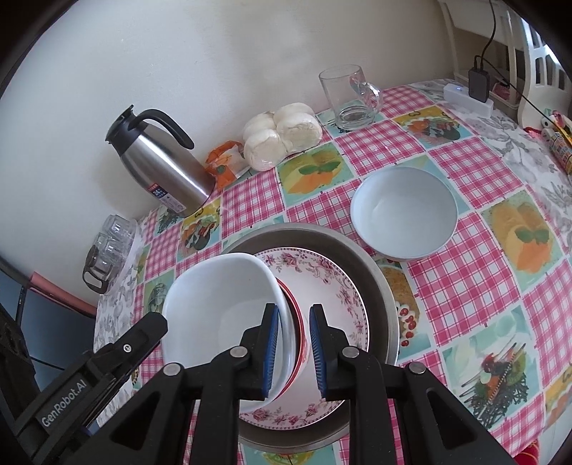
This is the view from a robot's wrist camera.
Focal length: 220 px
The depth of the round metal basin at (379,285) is 16.6 centimetres.
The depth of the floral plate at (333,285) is 20.2 centimetres.
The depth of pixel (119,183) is 50.3 centimetres.
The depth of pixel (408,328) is 19.0 centimetres.
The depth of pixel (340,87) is 28.2 centimetres.
